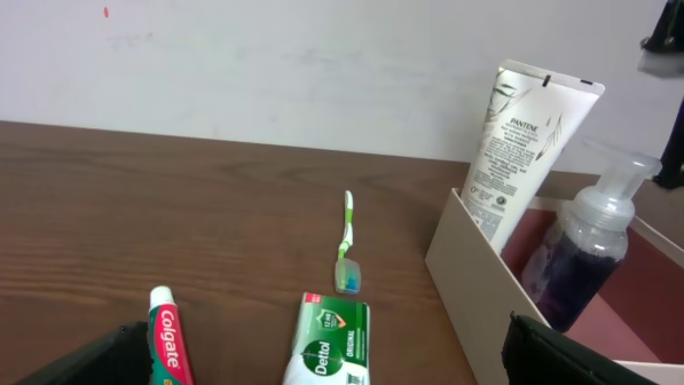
Input: If a torch held at the camera lights two identical objects, which ends up lit more weakly, the green soap packet at (x=327, y=367) or the toothbrush at (x=347, y=243)?
Output: The toothbrush.
Input: A scanner reads this picture one horizontal line at a time, beginning with the top line. Which of the toothbrush at (x=347, y=243) or the green soap packet at (x=327, y=367) does it reach first?
Output: The toothbrush.
Input: Adding atmospheric haze in post, where far objects fade toward gray, which of the green soap packet at (x=327, y=367) or the toothbrush at (x=347, y=243) would keep more of its original color?
Output: The green soap packet.
Input: Would the green soap packet at (x=327, y=367) have to shift right in the image to move horizontally toward the toothpaste tube at (x=168, y=361)?
Output: No.
Input: Which side of the toothpaste tube at (x=168, y=361) would you tap to send it away from the middle of the picture, right or left?
Output: Right.
